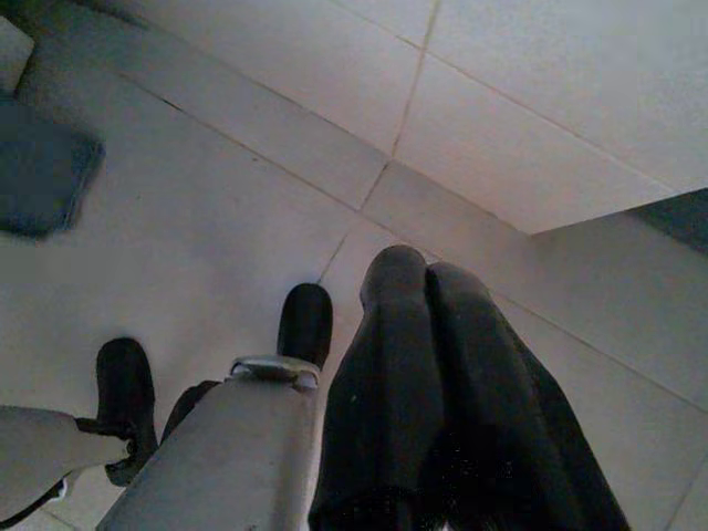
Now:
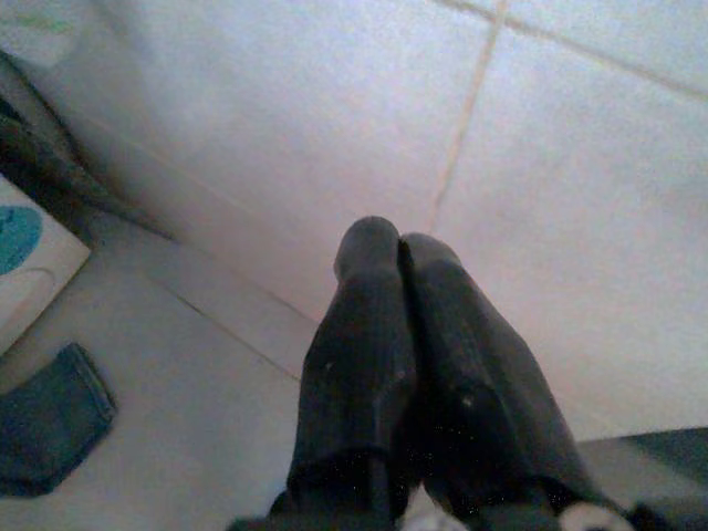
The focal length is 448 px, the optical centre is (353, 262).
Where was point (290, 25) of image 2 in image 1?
out of view
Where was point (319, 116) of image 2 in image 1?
out of view
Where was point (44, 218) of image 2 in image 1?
out of view
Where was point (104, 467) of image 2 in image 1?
[115, 275]
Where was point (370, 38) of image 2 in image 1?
out of view
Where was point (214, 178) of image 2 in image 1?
out of view
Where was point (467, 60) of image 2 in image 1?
out of view
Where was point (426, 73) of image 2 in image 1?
out of view
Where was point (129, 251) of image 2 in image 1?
[78, 40]
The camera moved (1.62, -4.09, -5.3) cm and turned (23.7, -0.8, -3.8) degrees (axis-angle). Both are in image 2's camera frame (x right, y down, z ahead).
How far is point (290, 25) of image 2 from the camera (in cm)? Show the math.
Match in image 1: out of view, so can't triangulate
Depth ≈ 23.0 cm
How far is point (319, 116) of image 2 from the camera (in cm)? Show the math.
Match in image 1: out of view, so can't triangulate
Depth ≈ 27.6 cm
